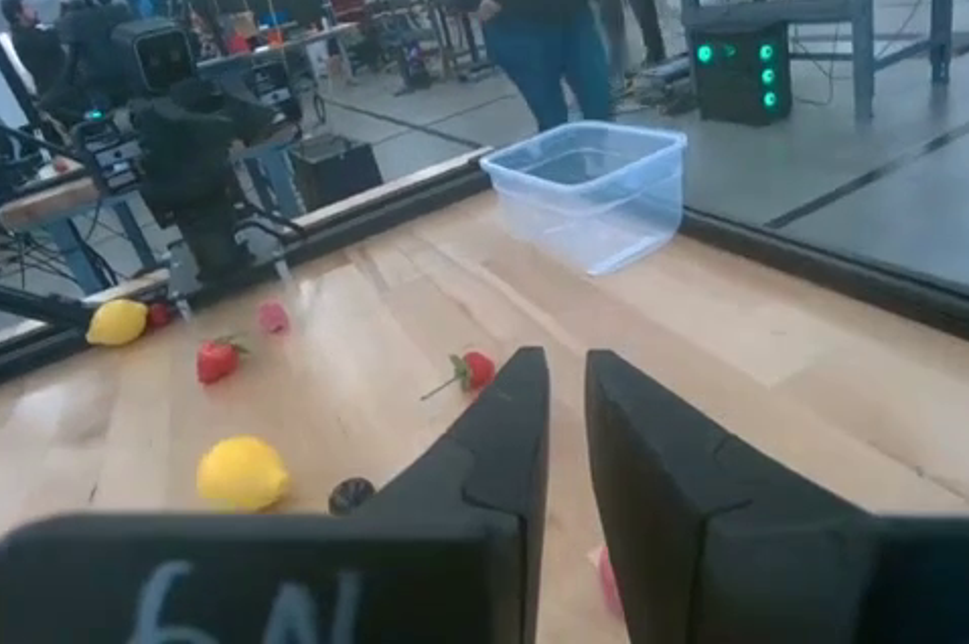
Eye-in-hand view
- For someone looking through this camera's viewfinder, is the yellow lemon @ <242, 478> on their left or right?
- Left.
- In a mirrored copy of this image, which would be further right, the yellow lemon or the small red strawberry @ <473, 367>?
- The yellow lemon.
- To get farther from the small red strawberry @ <473, 367>, which way should the gripper slide sideways in the camera's view, right or left?
- Right.
